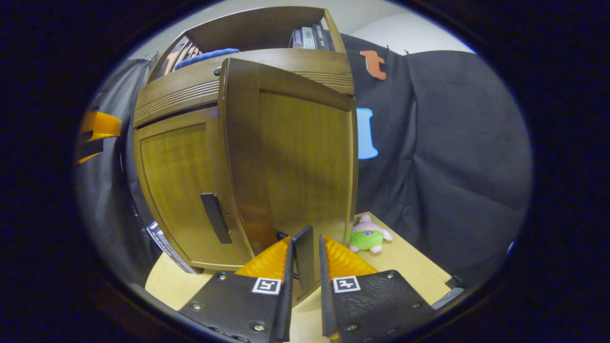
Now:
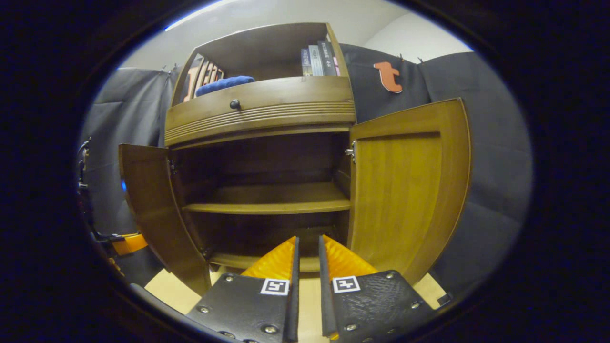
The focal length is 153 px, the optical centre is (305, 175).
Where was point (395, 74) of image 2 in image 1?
[381, 62]
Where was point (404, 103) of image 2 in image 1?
[388, 90]
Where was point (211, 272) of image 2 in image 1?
[196, 275]
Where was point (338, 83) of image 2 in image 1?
[335, 58]
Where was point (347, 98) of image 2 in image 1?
[346, 72]
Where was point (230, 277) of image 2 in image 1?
on the gripper
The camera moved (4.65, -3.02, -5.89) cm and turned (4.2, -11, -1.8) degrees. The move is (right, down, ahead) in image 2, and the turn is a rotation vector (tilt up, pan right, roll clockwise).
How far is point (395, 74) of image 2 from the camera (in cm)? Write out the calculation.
In image 1: (381, 62)
Lens distortion: too large to triangulate
Estimated depth: about 64.9 cm
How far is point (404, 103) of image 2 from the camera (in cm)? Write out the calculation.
In image 1: (388, 90)
Lens distortion: too large to triangulate
Estimated depth: about 67.6 cm
